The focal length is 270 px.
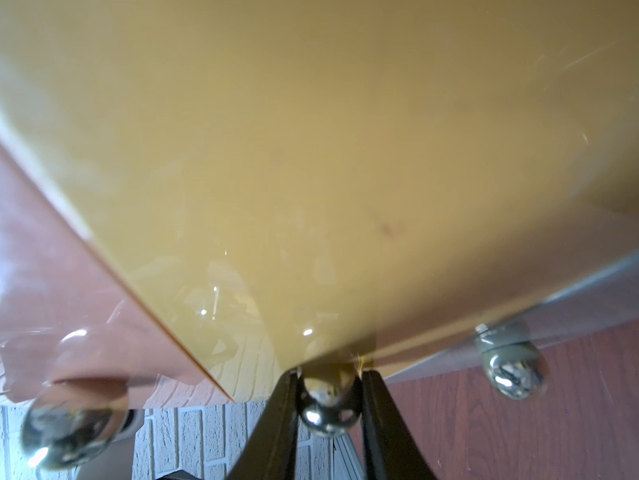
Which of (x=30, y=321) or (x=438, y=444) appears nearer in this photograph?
(x=30, y=321)

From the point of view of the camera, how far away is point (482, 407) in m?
0.191

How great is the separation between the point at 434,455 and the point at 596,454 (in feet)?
0.518

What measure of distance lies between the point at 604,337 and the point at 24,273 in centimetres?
20.2

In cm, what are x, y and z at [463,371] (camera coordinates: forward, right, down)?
(21.0, 11.5, 9.7)

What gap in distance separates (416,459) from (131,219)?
76 mm

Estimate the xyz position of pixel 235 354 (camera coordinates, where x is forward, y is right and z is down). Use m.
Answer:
(0.091, -0.027, 0.035)

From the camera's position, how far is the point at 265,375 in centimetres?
10.4

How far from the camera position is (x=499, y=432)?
0.178 m

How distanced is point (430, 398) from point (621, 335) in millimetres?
176

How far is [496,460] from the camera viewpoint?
0.594ft

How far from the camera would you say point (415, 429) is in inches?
11.06

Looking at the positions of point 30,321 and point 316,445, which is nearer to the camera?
point 30,321

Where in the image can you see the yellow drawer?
[335, 165]

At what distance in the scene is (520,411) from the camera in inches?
6.37

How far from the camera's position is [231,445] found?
1.917ft

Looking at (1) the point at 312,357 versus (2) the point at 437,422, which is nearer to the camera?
(1) the point at 312,357

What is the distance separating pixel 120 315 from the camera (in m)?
0.064
